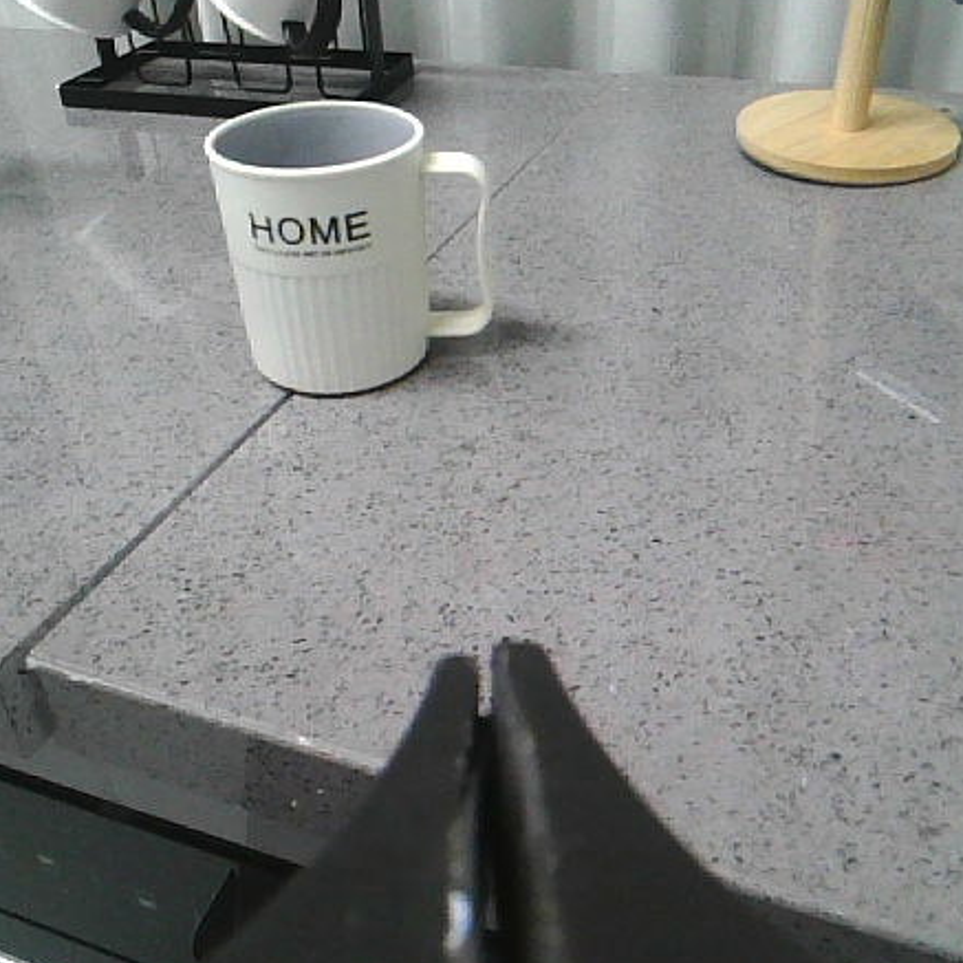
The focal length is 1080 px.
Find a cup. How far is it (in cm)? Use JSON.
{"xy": [318, 181], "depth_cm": 38.4}
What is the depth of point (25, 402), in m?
0.445
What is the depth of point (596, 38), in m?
0.812
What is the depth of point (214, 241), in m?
0.572
